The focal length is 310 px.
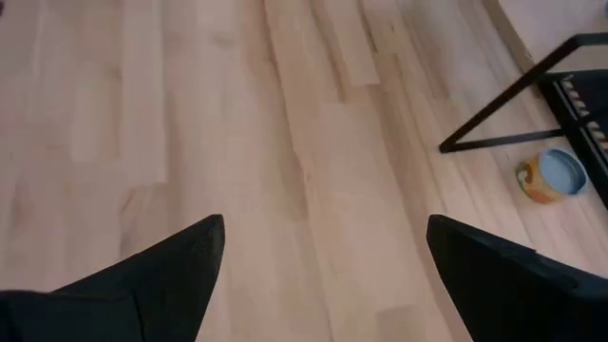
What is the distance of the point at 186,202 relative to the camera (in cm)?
31.1

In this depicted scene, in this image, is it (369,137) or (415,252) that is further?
(369,137)

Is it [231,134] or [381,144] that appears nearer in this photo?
[231,134]

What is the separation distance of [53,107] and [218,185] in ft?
0.651

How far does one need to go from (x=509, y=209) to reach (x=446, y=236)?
34.4cm

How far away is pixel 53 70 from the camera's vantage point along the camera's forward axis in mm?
343

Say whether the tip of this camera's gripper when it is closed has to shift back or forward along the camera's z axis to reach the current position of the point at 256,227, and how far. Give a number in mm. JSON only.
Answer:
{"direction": "forward", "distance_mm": 203}

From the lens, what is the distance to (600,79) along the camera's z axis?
1.465 feet

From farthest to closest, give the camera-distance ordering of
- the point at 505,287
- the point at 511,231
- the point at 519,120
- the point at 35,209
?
the point at 519,120, the point at 511,231, the point at 35,209, the point at 505,287

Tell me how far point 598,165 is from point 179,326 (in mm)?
533

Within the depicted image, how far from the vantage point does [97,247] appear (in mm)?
283

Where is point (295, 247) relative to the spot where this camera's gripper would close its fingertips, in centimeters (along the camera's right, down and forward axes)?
(-1.6, 5.6, 20.2)

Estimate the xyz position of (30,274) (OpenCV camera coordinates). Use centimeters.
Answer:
(-23.7, 8.8, 26.6)

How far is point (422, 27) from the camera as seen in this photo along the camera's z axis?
1.532ft

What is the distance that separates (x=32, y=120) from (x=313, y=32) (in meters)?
0.346

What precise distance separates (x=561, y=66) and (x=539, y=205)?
0.192 meters

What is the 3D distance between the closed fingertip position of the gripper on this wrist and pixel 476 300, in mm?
48

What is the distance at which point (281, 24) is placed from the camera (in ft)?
1.387

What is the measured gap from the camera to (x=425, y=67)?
0.435m

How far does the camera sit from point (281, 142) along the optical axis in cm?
35.3

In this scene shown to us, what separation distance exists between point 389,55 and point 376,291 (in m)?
0.315

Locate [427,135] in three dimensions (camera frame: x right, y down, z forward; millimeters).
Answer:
(161, -49, 390)

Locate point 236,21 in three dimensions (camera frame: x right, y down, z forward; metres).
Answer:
(-0.088, -0.206, 0.412)

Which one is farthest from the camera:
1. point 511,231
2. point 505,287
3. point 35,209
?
point 511,231

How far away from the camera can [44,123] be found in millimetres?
319

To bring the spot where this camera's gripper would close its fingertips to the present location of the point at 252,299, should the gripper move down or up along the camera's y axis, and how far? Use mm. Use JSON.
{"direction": "down", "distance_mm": 99}

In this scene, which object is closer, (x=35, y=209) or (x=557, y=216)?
(x=35, y=209)
